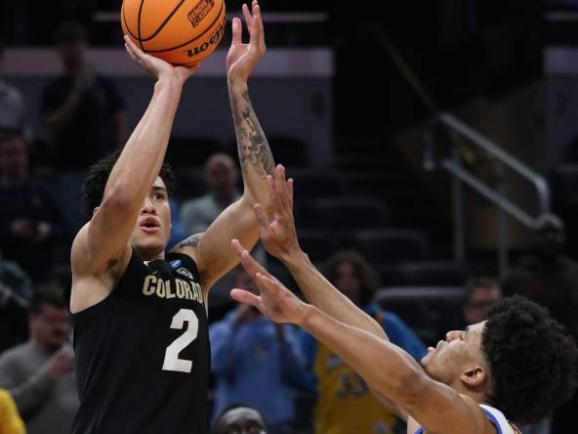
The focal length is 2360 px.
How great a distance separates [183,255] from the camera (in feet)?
24.7

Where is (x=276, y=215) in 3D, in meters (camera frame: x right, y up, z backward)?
(-0.04, 0.00, -7.05)

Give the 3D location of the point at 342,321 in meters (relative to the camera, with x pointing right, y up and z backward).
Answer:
(0.17, -0.33, -7.52)

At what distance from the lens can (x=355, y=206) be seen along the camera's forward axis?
1933 centimetres

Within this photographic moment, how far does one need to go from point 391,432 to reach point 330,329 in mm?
6969

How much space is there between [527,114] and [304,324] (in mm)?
15357

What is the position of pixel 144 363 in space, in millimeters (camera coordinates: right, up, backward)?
(-423, -426, -6867)

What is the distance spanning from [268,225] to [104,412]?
742mm

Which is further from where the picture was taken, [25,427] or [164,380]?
[25,427]

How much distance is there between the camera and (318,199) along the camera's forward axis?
19.2 m

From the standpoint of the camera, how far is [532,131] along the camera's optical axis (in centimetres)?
2148

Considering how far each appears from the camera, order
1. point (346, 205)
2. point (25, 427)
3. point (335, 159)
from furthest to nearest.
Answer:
1. point (335, 159)
2. point (346, 205)
3. point (25, 427)

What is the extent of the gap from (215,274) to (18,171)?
26.1 ft

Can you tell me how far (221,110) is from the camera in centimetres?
2205

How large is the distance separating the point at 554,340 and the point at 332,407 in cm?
646

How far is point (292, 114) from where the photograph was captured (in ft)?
73.6

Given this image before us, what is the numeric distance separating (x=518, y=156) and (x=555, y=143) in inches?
19.5

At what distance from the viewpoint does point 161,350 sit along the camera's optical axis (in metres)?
6.91

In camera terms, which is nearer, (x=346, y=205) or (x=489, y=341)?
(x=489, y=341)

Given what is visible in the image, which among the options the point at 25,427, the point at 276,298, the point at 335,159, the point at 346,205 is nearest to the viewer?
the point at 276,298

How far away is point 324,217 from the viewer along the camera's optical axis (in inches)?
745

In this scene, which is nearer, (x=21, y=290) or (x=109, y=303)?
(x=109, y=303)

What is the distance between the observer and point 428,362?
288 inches
